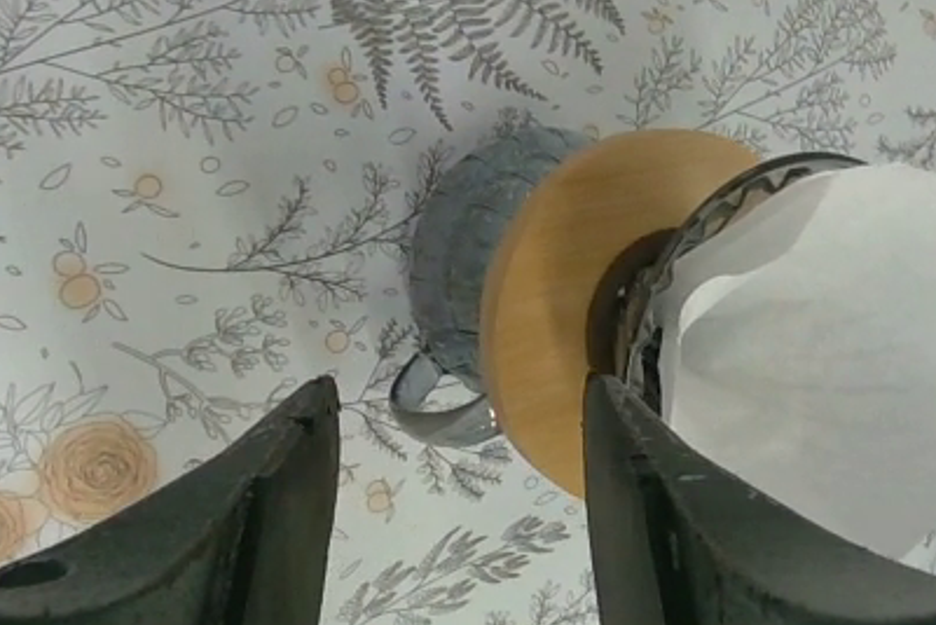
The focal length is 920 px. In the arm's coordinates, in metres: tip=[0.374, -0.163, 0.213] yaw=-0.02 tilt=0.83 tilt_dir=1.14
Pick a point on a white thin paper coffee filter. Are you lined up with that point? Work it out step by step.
White thin paper coffee filter: at (902, 403)
Where the gripper would land if lowered straight down: (244, 275)
Gap right in the image ~ 0.141 m
Gap up in the image ~ -0.024 m
Image right, in the arm's axes = (cos(yaw), sin(yaw)) = (cos(-0.02), sin(-0.02)) = (1.000, -0.020)
Image up, in the arm's axes = (-sin(yaw), cos(yaw)) = (0.020, 1.000)
Move = gap right * image right + gap up * image up = 0.141 * (1.000, -0.020) + (-0.024) * (0.020, 1.000) = (0.141, -0.027) m
Target = tip + move = (0.374, -0.163) + (0.141, -0.027) = (0.515, -0.190) m
Length of the move = sqrt(0.141**2 + (-0.027)**2) = 0.144 m
Lined up (within 0.02 m)? 0.144 >= 0.02, so no
